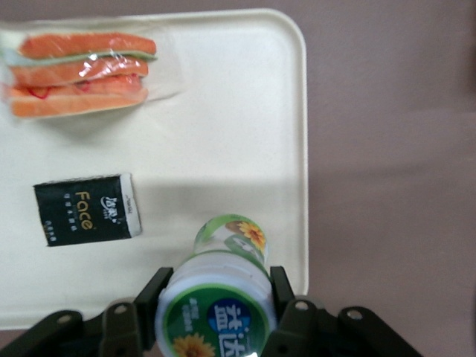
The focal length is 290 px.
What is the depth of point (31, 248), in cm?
26.5
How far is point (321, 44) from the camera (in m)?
0.24
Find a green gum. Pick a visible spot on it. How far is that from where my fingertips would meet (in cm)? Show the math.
Where the fingertips would meet: at (223, 277), depth ≈ 15.5 cm
Green gum: at (224, 294), depth ≈ 11.3 cm
Ahead = object depth - fingertip depth = 11.3 - 15.5 = -4.2 cm
Right of the fingertips ≈ 0.3 cm
Down from the fingertips ≈ -0.8 cm
Total distance = sqrt(ahead^2 + right^2 + down^2) = sqrt((-4.2)^2 + 0.3^2 + (-0.8)^2) = 4.3 cm
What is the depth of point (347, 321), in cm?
9.6
